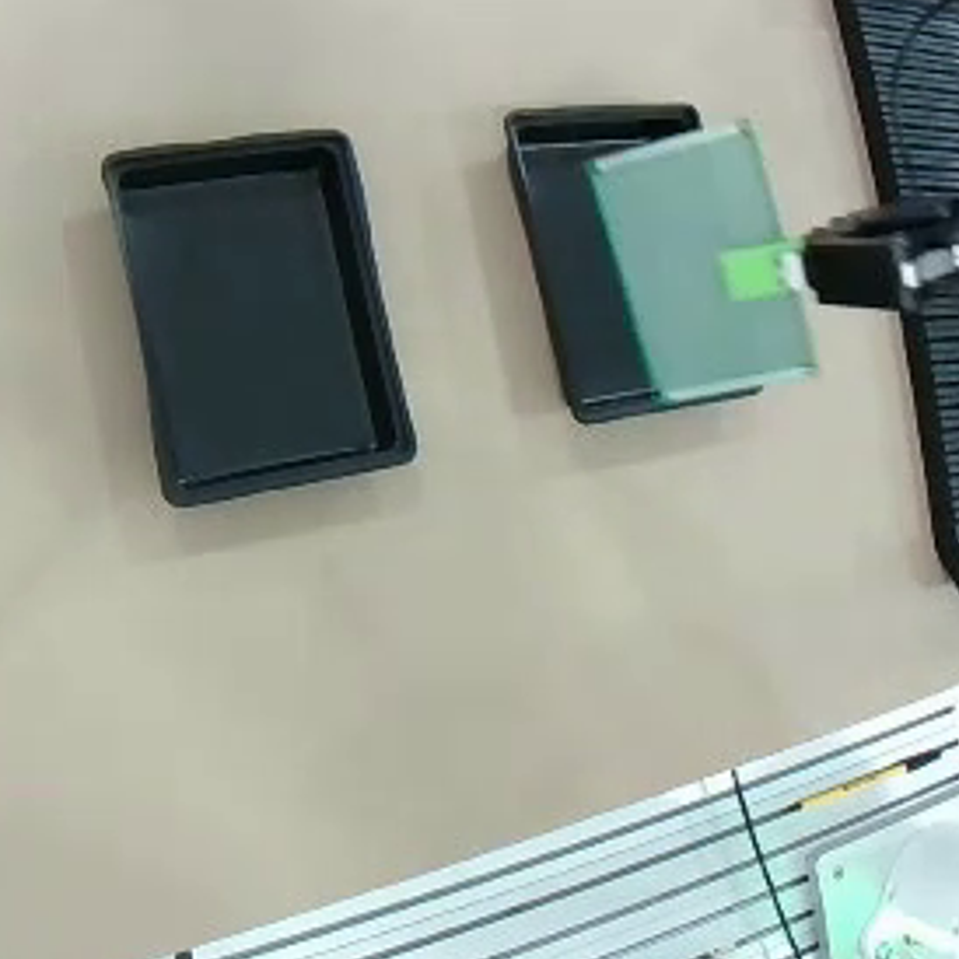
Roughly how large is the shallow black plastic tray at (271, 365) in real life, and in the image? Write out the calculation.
Real size ≈ 18.9 cm
Edge pixels: (224, 143), (292, 483)
Size in pixels = sqrt((292 - 224)^2 + (483 - 143)^2) = 347 px
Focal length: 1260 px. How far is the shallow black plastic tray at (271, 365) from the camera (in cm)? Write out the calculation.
Depth = focal length * real size / size in pixels = 1260 * 18.9 / 347 = 68.6 cm
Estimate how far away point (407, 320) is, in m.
0.700
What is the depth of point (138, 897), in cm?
64.9
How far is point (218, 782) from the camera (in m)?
0.664
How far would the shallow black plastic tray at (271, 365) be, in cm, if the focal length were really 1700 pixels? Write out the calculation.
Depth = focal length * real size / size in pixels = 1700 * 18.9 / 347 = 92.6 cm
